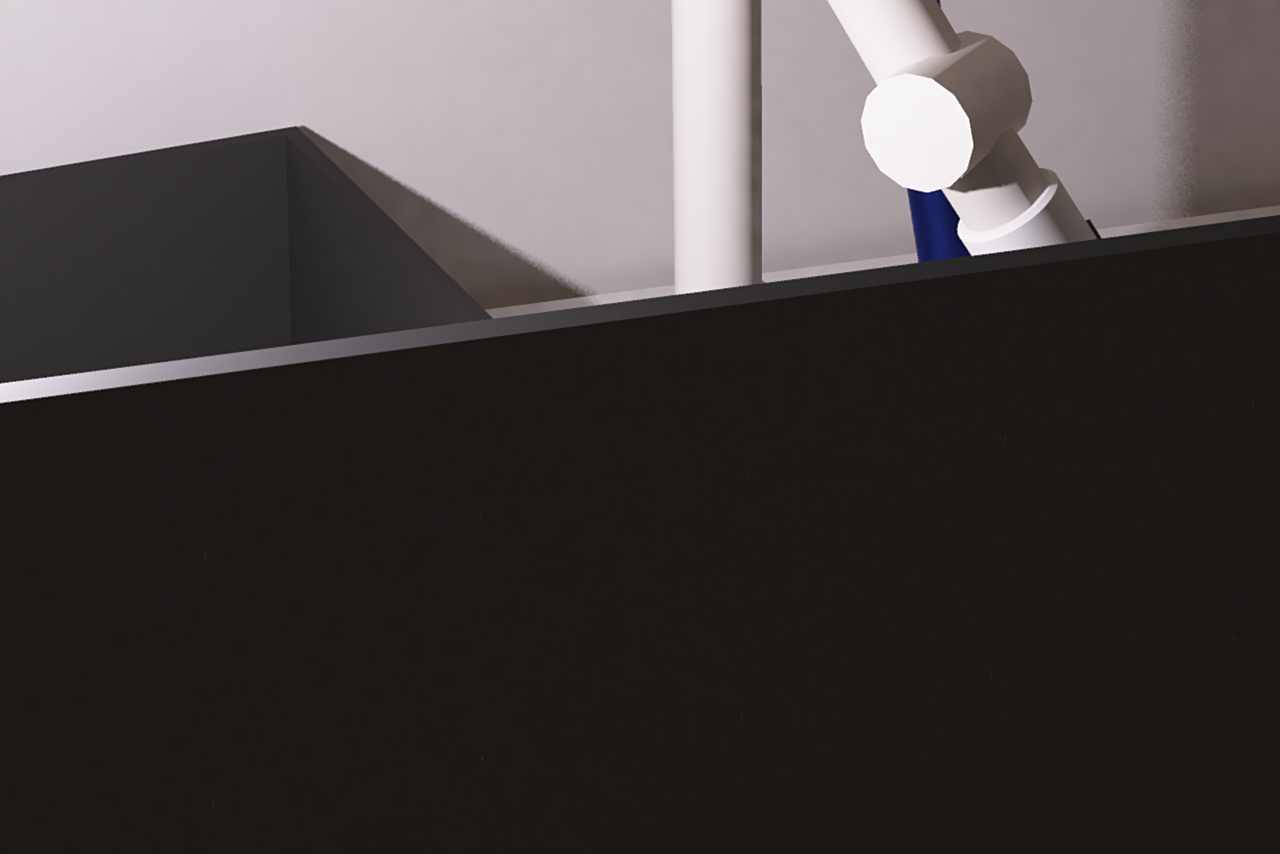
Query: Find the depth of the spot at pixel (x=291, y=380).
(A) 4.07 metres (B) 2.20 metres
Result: (B) 2.20 metres
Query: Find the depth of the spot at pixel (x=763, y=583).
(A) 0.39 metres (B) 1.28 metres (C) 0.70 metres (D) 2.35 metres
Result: (D) 2.35 metres
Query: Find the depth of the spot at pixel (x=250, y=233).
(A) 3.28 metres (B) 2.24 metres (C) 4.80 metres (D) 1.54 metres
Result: (A) 3.28 metres
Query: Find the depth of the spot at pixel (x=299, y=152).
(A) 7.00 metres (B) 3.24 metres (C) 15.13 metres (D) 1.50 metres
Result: (B) 3.24 metres
